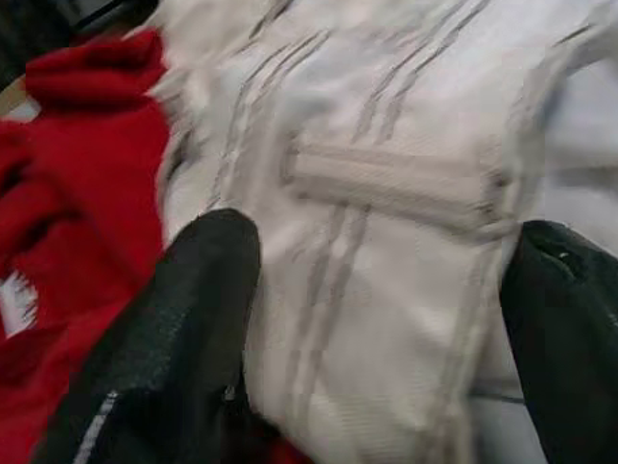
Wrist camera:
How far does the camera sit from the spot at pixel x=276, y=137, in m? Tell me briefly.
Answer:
The range from the camera to the spot at pixel x=276, y=137 is 0.126 meters.
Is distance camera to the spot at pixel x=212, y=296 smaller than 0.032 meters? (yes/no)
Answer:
no
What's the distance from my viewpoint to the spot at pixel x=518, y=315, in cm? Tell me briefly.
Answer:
The spot at pixel x=518, y=315 sits 8.5 centimeters from the camera.
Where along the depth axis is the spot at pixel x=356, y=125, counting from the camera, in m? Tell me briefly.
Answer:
The range from the camera to the spot at pixel x=356, y=125 is 0.116 meters.
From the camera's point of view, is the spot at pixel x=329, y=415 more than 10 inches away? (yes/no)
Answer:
no
